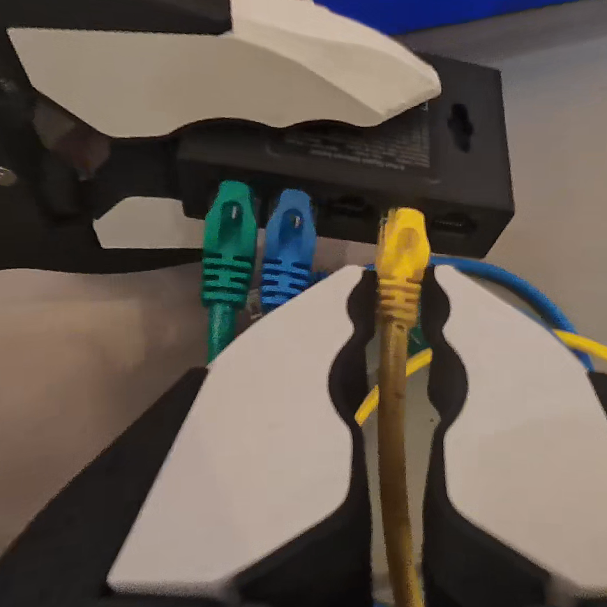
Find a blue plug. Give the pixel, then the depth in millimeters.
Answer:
(287, 237), 138 millimeters

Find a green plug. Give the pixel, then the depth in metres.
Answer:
[229, 229], 0.137 metres

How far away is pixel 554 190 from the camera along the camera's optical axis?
0.271 meters

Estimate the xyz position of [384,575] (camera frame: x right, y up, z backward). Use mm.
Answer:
(37, -115, -229)

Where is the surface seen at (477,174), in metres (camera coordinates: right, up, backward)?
(0.047, 0.033, -0.142)

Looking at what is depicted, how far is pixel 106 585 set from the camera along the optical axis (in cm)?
6.7

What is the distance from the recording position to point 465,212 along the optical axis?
142mm

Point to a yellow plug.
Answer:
(403,237)

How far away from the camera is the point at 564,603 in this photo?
57 millimetres

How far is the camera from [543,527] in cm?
6.4

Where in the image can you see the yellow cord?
(400, 447)

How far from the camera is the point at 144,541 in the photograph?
2.79 inches

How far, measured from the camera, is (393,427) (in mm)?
132

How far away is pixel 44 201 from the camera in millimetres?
159

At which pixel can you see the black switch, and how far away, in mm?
[458,114], 153 mm
